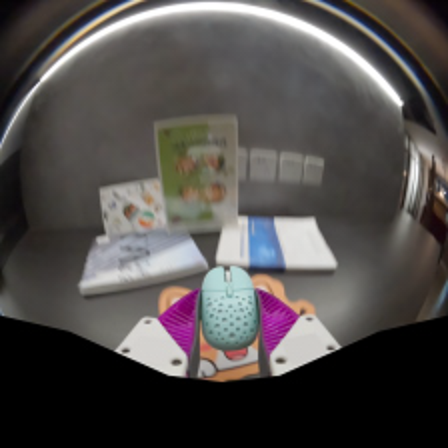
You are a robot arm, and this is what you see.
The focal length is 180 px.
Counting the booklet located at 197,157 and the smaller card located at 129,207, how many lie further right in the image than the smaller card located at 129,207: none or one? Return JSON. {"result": "one"}
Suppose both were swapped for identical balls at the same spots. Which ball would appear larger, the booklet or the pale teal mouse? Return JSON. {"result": "the pale teal mouse"}
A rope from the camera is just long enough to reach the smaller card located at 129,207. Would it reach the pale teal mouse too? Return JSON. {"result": "yes"}
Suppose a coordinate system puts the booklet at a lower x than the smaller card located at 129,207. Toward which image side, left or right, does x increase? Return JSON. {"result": "left"}
